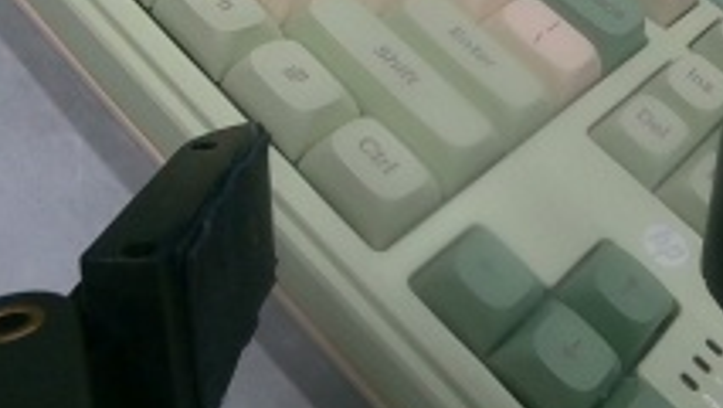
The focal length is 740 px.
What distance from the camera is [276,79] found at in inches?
5.59

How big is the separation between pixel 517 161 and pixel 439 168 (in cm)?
1.9

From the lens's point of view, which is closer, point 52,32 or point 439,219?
point 439,219

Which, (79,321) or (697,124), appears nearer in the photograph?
(79,321)

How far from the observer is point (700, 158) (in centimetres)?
15.4

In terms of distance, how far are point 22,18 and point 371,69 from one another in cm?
8.4

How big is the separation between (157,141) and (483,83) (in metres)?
0.067

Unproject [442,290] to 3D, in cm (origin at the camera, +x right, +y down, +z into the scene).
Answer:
(1.4, 1.5, 12.9)

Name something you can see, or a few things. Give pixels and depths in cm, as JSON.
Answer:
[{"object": "green arrow keys", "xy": [565, 348], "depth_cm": 12.4}]

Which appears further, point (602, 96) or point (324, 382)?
point (602, 96)

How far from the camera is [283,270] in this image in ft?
0.457

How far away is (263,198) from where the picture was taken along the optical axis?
9.5cm

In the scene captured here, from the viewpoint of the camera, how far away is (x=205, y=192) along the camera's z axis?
0.080m

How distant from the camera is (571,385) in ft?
0.394

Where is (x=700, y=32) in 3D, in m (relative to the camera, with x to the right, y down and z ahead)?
(0.089, -0.045, 0.183)

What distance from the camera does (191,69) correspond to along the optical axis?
148 mm

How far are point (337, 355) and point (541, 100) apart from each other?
2.63 inches

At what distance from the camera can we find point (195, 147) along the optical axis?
3.67 inches
